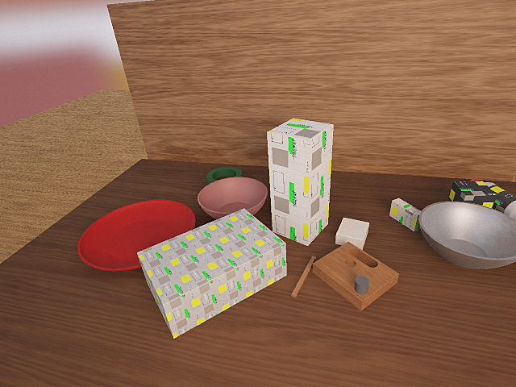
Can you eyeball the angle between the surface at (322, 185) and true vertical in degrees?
0
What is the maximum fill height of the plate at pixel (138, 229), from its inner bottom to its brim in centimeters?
3
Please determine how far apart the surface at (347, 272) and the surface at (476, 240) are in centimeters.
31
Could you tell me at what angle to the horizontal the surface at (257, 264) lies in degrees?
90
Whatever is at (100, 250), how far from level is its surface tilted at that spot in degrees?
18
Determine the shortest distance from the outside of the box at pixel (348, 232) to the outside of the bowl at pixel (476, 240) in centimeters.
10
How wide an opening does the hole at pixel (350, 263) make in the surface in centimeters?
2
